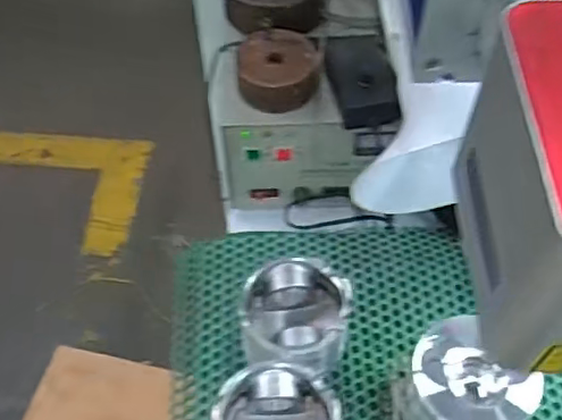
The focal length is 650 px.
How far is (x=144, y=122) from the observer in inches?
88.56

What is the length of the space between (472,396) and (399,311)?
0.137m

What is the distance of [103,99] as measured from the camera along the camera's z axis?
2248 mm

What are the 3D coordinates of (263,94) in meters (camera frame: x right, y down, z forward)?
(-0.015, -0.102, 0.576)

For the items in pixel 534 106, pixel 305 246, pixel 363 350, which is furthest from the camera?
pixel 305 246

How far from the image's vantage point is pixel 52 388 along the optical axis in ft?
4.348

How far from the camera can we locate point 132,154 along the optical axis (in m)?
1.758

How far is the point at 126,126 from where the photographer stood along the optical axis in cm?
223.7

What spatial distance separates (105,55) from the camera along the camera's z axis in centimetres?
228.4

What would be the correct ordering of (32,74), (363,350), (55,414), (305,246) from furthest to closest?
(32,74) > (55,414) > (305,246) > (363,350)

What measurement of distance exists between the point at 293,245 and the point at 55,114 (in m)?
1.757

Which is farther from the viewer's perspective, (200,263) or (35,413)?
(35,413)

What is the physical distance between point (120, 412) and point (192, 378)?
0.808 m

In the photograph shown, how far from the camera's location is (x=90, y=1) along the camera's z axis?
227.0 centimetres

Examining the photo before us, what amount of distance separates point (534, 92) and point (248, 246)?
0.460 meters

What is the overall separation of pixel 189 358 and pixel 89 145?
4.371 ft

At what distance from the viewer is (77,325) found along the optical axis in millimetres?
1520

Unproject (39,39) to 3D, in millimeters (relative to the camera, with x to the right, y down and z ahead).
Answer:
(-824, -582, 2204)

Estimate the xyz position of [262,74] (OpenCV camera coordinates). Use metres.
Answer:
(-0.016, -0.122, 0.582)

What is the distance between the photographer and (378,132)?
570mm

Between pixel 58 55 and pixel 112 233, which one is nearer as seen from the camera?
pixel 112 233

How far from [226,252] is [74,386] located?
32.52 inches

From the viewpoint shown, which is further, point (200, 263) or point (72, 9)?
point (72, 9)
